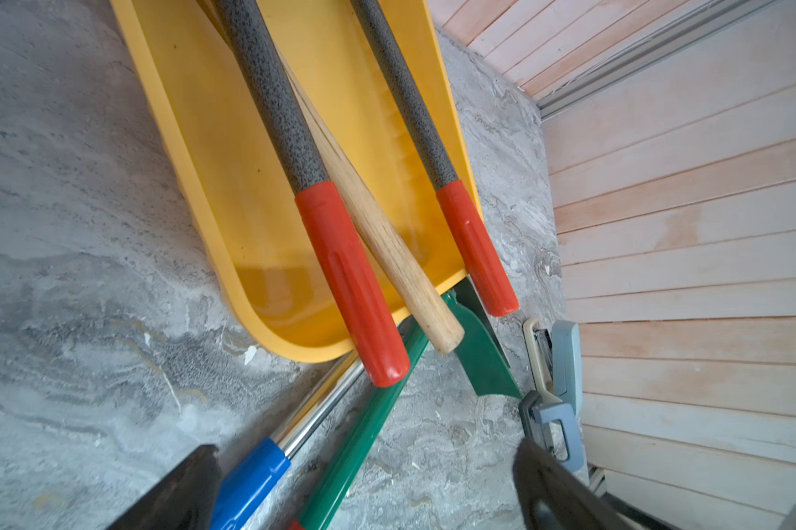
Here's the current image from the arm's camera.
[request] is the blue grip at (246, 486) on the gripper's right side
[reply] No
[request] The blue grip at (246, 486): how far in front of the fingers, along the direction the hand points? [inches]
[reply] 2.0 inches
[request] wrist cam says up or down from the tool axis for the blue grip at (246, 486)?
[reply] Down
